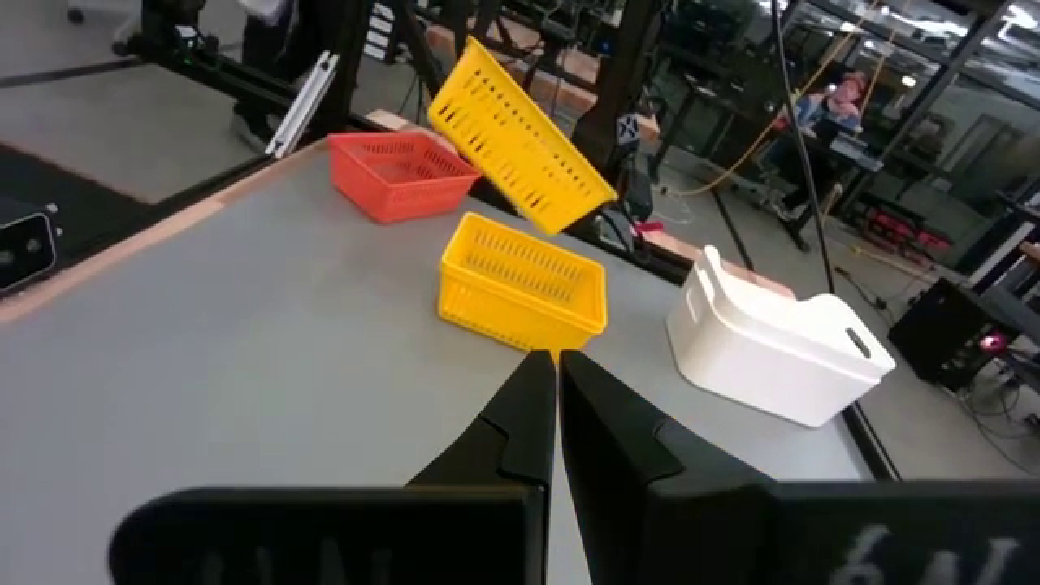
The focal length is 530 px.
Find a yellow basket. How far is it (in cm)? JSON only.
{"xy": [485, 114], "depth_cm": 36.7}
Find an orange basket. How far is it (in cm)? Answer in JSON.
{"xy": [395, 192], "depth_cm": 55.0}
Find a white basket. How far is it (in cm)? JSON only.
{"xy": [767, 350], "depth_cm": 50.6}
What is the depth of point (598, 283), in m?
0.545
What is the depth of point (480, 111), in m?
0.366
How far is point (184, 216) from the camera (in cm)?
46.4
